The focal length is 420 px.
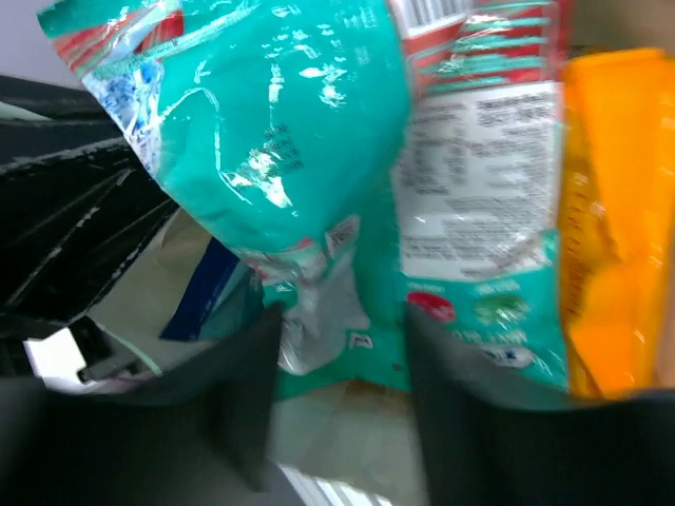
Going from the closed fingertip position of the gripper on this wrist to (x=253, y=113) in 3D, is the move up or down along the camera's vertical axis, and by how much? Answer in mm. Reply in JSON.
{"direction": "up", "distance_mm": 55}

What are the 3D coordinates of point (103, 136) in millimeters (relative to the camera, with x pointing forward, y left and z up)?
(106, 62, 32)

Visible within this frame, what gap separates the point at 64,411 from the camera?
4.1 cm

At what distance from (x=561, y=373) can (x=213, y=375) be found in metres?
0.136

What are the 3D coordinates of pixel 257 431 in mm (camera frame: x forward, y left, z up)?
(115, 24, -48)

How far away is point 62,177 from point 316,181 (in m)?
0.061

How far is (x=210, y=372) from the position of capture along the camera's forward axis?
83 mm

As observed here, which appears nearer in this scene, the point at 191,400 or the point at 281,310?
the point at 191,400

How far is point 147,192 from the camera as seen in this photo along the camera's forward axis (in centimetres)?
11.6

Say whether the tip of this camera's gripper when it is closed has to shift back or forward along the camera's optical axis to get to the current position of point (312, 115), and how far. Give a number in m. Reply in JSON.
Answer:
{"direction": "back", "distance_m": 0.042}

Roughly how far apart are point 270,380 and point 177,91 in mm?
87

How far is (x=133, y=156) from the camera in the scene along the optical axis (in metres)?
0.109

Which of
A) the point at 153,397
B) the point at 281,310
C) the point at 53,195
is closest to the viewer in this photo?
the point at 153,397

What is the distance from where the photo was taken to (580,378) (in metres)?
0.155

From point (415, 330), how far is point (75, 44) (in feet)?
0.391

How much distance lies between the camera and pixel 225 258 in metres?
0.183

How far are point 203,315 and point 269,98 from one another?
109mm

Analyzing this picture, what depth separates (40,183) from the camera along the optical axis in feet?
0.305

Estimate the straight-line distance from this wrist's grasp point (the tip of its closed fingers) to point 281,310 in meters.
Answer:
0.023

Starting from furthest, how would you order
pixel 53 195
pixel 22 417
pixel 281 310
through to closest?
1. pixel 281 310
2. pixel 53 195
3. pixel 22 417

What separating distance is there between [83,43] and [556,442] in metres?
0.130

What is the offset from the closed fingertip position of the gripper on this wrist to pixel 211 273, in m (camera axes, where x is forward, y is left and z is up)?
(0.033, 0.058, 0.012)

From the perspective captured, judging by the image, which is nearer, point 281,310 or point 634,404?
point 634,404

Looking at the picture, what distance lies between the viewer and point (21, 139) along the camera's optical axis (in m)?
0.093

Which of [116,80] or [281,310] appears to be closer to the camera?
[116,80]

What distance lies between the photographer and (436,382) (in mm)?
102

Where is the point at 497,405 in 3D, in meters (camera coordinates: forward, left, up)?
(0.061, -0.022, -0.022)
